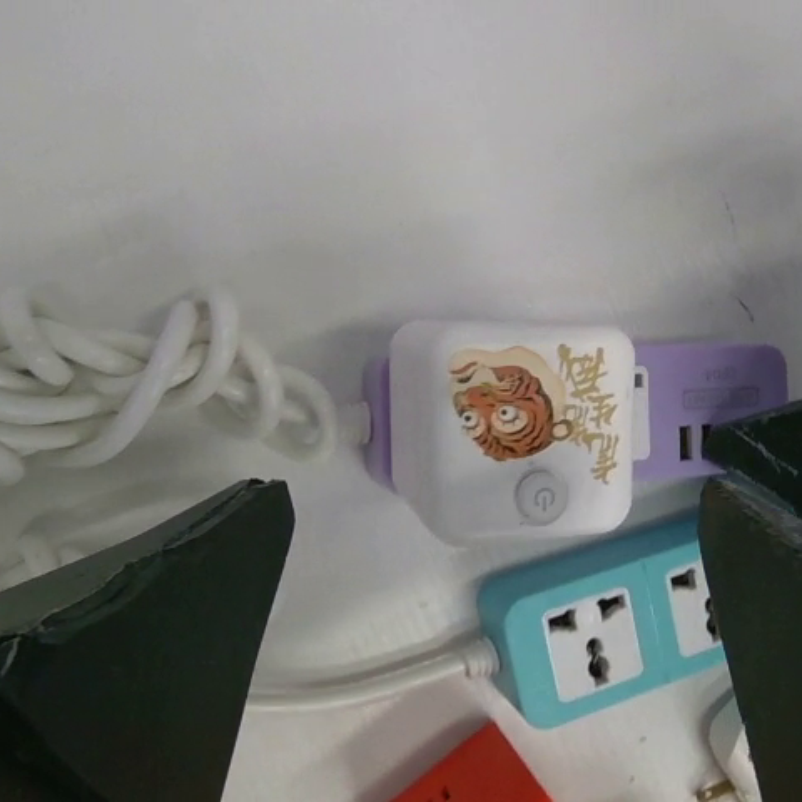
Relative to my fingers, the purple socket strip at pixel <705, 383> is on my right.
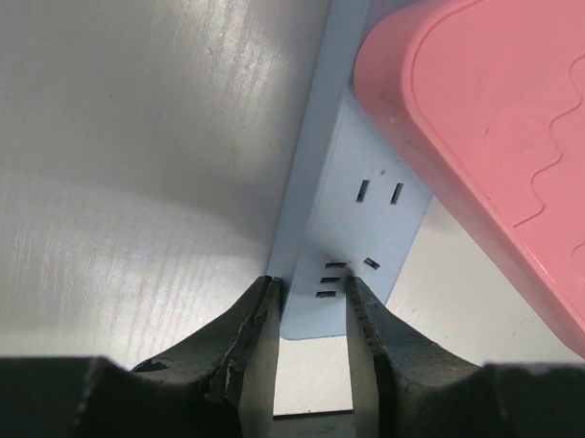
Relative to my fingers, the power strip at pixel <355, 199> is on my right.
